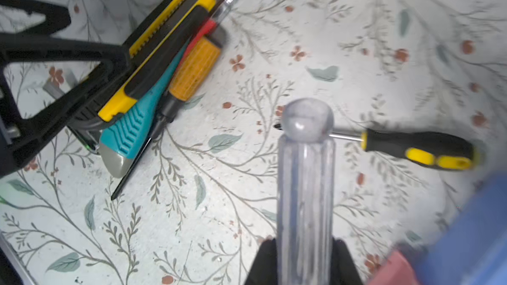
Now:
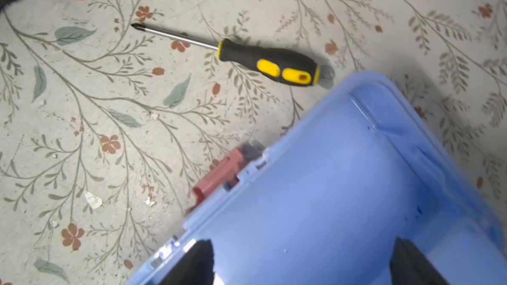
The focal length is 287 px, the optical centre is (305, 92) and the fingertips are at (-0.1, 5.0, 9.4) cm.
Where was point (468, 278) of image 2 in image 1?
out of view
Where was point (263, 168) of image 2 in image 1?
out of view
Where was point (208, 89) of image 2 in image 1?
[353, 180]
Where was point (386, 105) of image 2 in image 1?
out of view
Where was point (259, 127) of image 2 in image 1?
[410, 215]
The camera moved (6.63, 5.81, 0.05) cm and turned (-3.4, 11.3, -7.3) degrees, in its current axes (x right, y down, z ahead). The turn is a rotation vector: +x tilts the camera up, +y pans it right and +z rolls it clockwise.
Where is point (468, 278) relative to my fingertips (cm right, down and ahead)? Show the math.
Match in image 1: out of view, so can't triangulate
Depth by eye ~ 18.2 cm
Right of the camera ~ 10.4 cm
Down from the camera ~ 11.1 cm
From the fingertips = (right, down, depth) - fingertips = (10.4, 11.1, 18.2) - (-0.1, 5.0, 9.4) = (10.5, 6.1, 8.8) cm
Would closing now pinch that exact spot? no
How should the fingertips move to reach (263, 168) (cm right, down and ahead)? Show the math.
Match in image 1: out of view, so can't triangulate
Depth by eye ~ 17.6 cm
Right of the camera ~ -2.6 cm
Down from the camera ~ 4.3 cm
From the fingertips = (right, down, depth) - fingertips = (-2.6, 4.3, 17.6) - (-0.1, 5.0, 9.4) = (-2.5, -0.7, 8.2) cm
Would closing now pinch that exact spot? no
